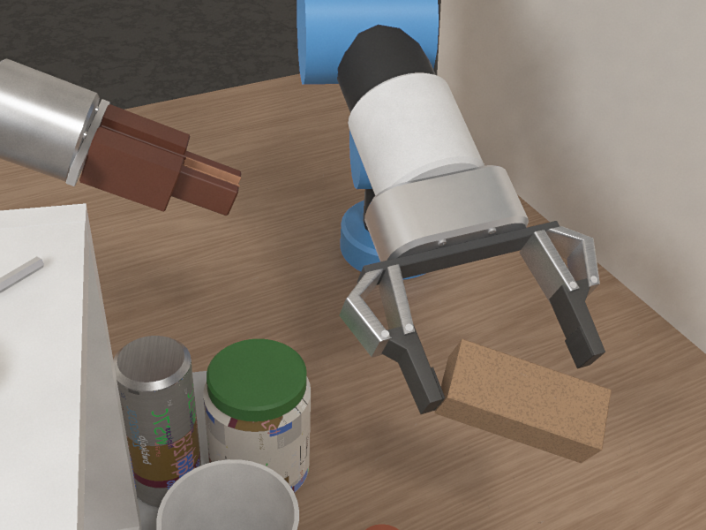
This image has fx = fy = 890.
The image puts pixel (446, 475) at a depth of 703 millimeters.
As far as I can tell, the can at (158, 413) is 599 millimeters from the camera.
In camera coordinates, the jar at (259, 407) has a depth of 605 millimeters.
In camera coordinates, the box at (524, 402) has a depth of 500 millimeters.
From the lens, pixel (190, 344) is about 806 millimeters away.
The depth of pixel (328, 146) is 1089 millimeters.
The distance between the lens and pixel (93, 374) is 535 millimeters.
